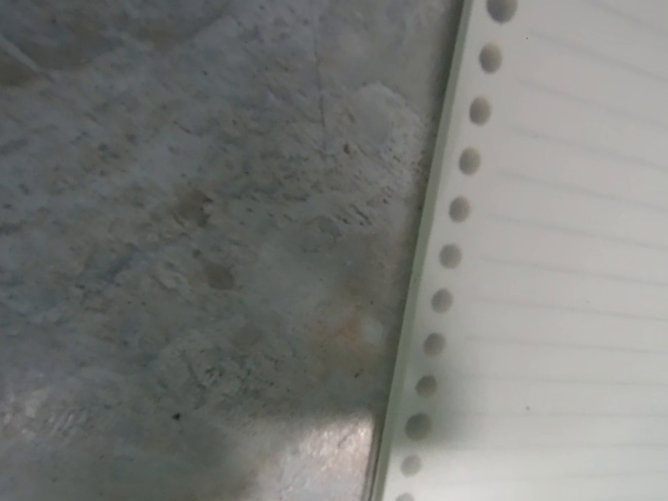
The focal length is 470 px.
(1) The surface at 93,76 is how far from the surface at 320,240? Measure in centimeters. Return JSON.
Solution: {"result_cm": 4.9}
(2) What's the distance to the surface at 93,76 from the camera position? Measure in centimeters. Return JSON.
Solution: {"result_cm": 9.2}
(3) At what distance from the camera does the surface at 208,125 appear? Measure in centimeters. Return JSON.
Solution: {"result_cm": 9.6}
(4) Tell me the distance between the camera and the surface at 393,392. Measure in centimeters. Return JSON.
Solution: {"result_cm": 11.3}
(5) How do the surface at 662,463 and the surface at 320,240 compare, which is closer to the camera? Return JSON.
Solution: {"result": "surface at 320,240"}
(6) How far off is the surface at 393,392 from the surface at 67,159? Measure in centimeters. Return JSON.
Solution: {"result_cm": 8.0}
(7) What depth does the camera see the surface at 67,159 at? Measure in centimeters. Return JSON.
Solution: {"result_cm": 9.4}
